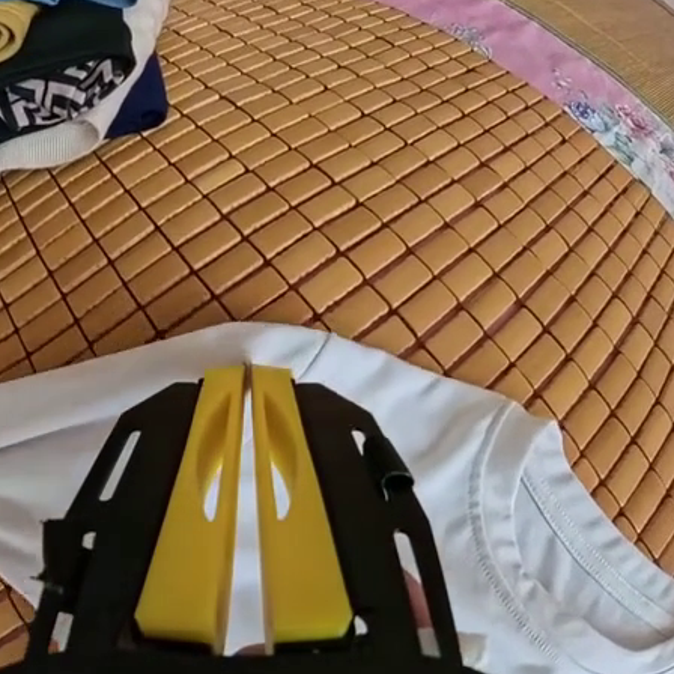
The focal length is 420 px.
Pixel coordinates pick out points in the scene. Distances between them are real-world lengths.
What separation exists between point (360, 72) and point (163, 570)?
353 mm

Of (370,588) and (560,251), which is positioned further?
(560,251)

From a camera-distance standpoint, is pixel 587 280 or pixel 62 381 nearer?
pixel 62 381

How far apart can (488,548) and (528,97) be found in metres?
0.347

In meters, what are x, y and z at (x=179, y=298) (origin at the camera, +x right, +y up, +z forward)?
(-0.079, 0.021, 0.204)

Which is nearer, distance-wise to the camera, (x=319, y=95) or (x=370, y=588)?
(x=370, y=588)

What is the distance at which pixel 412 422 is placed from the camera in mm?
192

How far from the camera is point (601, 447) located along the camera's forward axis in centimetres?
20.6

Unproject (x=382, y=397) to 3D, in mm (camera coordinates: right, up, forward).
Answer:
(22, -28, 195)

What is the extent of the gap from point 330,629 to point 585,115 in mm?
439

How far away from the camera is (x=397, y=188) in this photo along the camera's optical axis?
25.2 cm

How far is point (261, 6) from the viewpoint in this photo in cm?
34.9

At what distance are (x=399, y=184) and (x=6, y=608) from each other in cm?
31.6

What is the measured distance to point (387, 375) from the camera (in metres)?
0.199

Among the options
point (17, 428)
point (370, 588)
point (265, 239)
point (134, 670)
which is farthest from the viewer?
point (265, 239)

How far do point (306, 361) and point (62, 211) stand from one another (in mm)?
183

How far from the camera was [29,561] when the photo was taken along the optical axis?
140mm

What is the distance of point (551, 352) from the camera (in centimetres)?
22.3

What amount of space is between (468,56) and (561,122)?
0.102 m

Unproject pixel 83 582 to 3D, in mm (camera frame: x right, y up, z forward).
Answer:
(-39, -40, 52)

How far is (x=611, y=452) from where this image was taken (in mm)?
205

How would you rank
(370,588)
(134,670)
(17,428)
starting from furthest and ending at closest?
1. (17,428)
2. (370,588)
3. (134,670)

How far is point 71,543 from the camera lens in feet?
0.188
